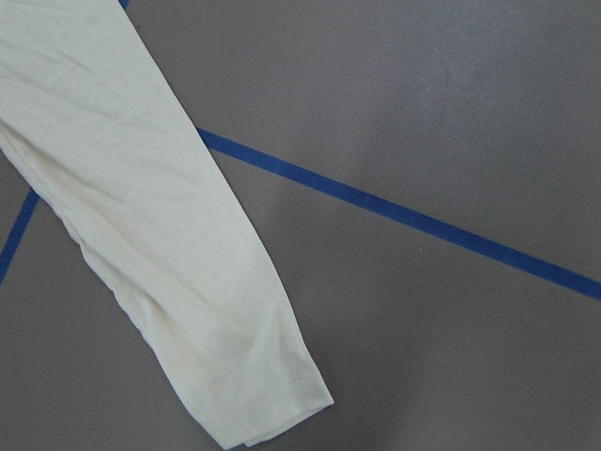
**Question:** Under 13 centimetres from the camera, pixel (x=179, y=396)? (yes/no)
**Answer:** No.

**Question:** So how far away from us is pixel (x=408, y=35) in this picture?
**Answer:** 28.3 centimetres.

**Question:** what is distance of pixel (x=550, y=425) to the camera
**Answer:** 25.0 centimetres.

**Question:** Can you measure pixel (x=500, y=192) to pixel (x=280, y=189)?
**Answer:** 13.6 centimetres.

